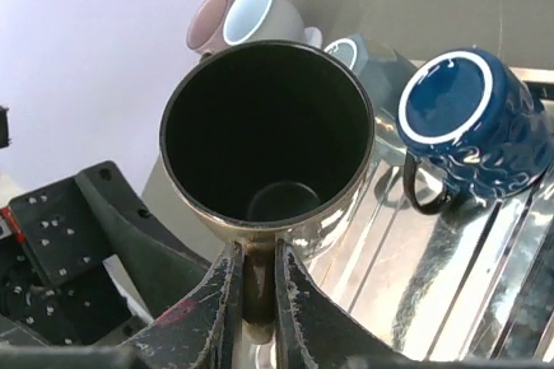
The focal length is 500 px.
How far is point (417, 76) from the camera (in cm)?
36.6
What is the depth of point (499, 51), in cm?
42.4
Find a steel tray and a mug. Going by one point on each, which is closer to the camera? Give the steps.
Steel tray: pixel (497, 280), depth ≈ 35.9 cm
Mug: pixel (471, 121), depth ≈ 31.9 cm
Comparison: 31.9 < 35.9
Closer to the camera: mug
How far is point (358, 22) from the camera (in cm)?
57.6
